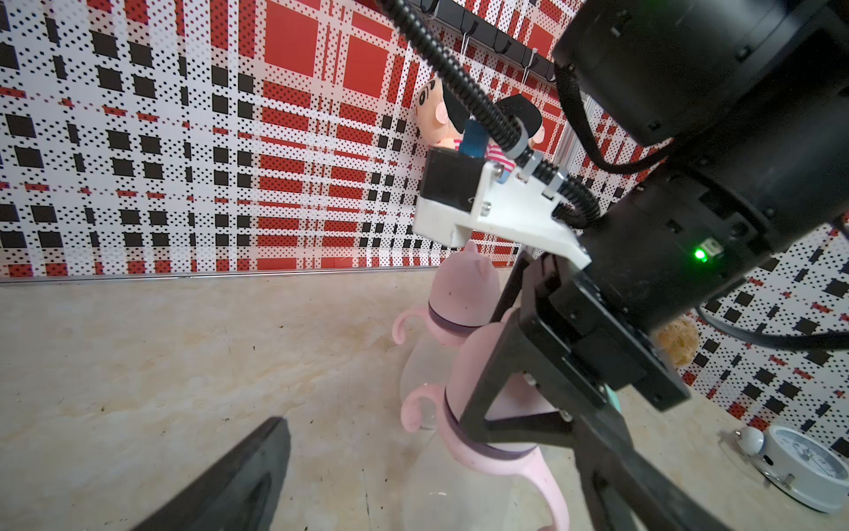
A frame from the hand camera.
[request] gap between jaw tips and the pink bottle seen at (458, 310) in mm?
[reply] 177 millimetres
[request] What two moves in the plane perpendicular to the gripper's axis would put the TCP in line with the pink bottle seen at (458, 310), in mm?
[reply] 27 millimetres to the right, then 70 millimetres down
